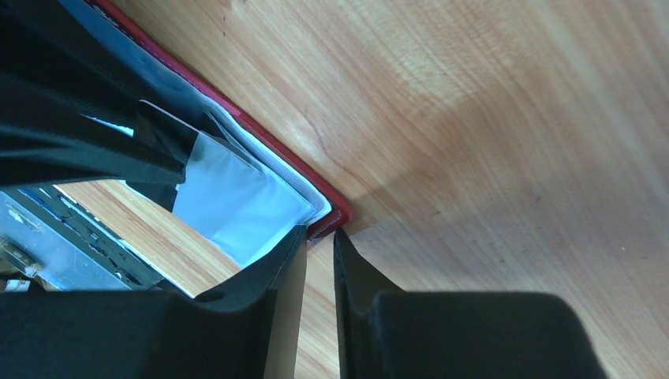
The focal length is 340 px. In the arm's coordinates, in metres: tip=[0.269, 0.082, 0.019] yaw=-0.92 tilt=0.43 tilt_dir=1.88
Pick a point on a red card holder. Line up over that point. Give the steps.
Red card holder: at (338, 217)
Where the gripper would land: (318, 232)
Gap right in the image ≈ 0.010 m
Gap up in the image ≈ 0.013 m
Image right, in the arm's axes = (cos(yaw), sin(yaw)) = (cos(-0.92), sin(-0.92)) = (0.606, -0.796)
Image up, in the arm's axes = (-sin(yaw), cos(yaw)) = (0.796, 0.606)
Move = gap right * image right + gap up * image up = 0.010 * (0.606, -0.796) + 0.013 * (0.796, 0.606) = (0.016, 0.000) m
Goal = tip + move = (0.269, 0.082) + (0.016, 0.000) = (0.285, 0.082) m
Distance to move = sqrt(0.016^2 + 0.000^2) = 0.016 m
Lined up before moving (within 0.02 m)? 0.016 < 0.02, so yes
